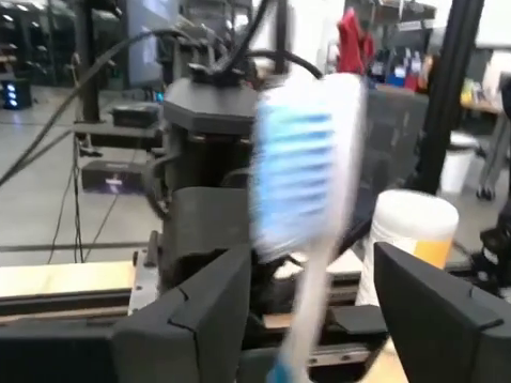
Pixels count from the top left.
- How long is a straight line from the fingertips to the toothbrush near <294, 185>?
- around 2.5cm
